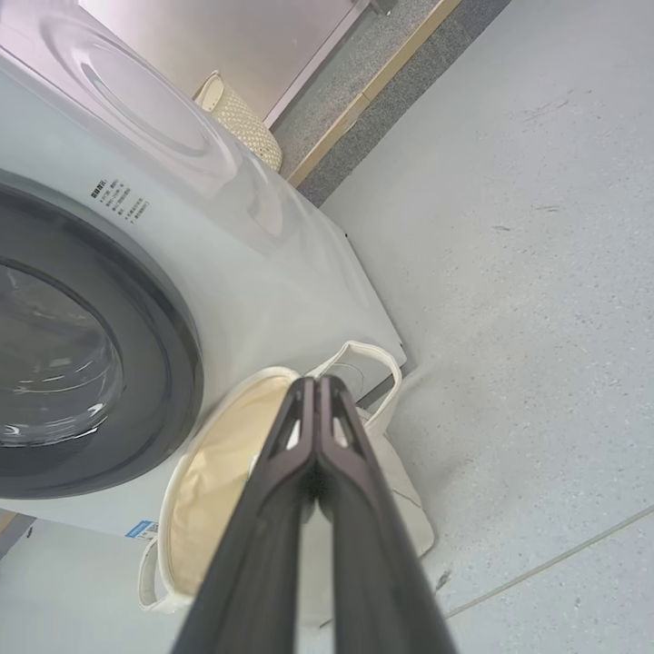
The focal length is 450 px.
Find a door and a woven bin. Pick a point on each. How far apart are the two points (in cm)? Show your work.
Door: at (157, 344), depth ≈ 50.5 cm
Woven bin: at (243, 114), depth ≈ 107.0 cm
Gap in the image plane ≈ 52.5 cm
Depth gap = 107.0 - 50.5 = 56.5 cm
Straight-line distance = √(gap in the image plane² + depth gap²) = √(52.5² + 56.5²) = 77.1 cm
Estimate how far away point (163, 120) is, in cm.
56.9
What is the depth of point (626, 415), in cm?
44.3
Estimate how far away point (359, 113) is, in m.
1.060
